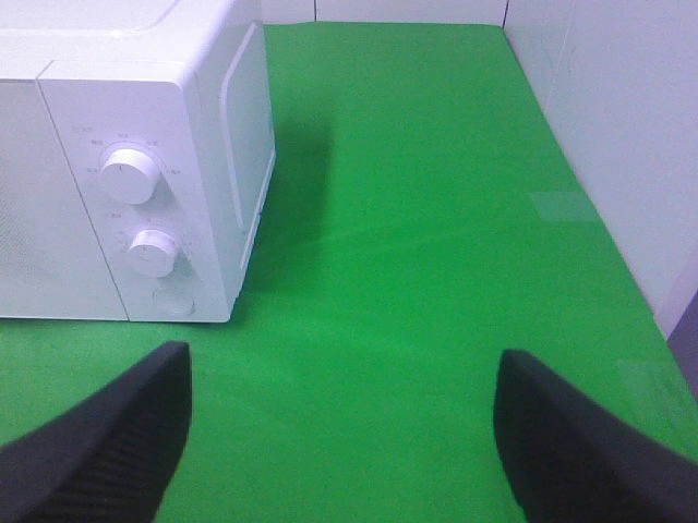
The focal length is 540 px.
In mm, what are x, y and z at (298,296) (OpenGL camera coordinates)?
(-52, -55, -545)

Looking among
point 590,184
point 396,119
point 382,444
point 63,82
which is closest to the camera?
point 63,82

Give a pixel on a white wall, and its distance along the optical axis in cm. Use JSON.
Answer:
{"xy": [611, 131], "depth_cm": 62.6}

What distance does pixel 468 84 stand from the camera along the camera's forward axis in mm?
894

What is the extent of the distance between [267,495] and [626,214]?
45.9cm

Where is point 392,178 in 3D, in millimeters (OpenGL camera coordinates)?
(55, 83, -701)

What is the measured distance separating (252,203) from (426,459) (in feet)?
1.00

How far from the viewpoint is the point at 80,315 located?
0.50 meters

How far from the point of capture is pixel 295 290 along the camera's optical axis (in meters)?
0.55

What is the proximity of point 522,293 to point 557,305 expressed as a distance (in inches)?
1.34

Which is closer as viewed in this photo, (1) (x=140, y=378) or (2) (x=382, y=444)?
(1) (x=140, y=378)

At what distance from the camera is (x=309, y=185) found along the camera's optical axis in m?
0.69

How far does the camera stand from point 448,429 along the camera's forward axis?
17.26 inches

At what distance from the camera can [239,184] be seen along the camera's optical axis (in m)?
0.51

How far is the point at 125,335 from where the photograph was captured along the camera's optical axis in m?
0.51

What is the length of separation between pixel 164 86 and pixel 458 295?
0.34 meters

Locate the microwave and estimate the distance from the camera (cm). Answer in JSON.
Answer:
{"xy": [120, 165], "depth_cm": 37.2}

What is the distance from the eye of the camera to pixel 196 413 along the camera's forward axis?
1.470 feet

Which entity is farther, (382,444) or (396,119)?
(396,119)
